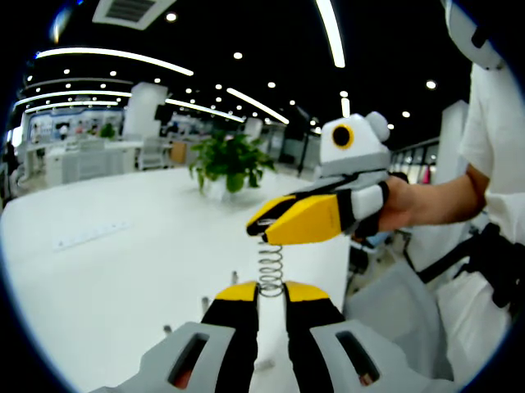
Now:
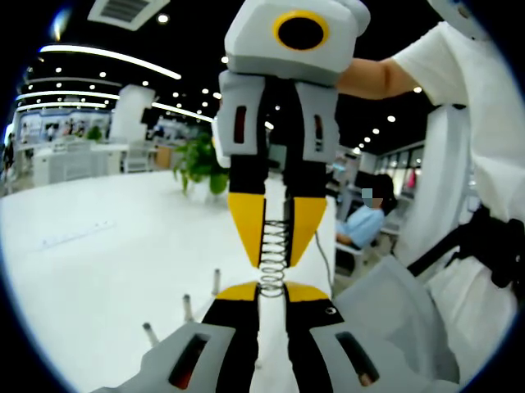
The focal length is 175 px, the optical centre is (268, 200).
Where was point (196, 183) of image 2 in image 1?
[212, 182]
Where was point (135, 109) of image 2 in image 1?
[148, 106]
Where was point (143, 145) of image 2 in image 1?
[157, 141]
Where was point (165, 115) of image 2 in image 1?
[179, 110]
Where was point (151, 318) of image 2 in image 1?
[169, 319]
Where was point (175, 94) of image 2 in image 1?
[189, 90]
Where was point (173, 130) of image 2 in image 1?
[187, 125]
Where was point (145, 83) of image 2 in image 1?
[157, 80]
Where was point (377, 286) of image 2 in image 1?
[388, 291]
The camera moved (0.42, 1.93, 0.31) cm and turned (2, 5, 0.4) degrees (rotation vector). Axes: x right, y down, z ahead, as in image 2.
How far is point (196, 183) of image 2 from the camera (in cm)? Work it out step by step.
Same point in image 1: (212, 182)
Lens distortion: small
Without the rotation = (212, 182) rotated by (-2, -5, -0.4) degrees = (195, 188)
Parallax in y = 188 − 183 = 5 px, too small to triangulate
Depth ≈ 68.7 cm
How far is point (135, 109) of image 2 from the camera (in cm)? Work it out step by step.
Same point in image 1: (148, 106)
Lens distortion: too large to triangulate
Depth ≈ 342.3 cm
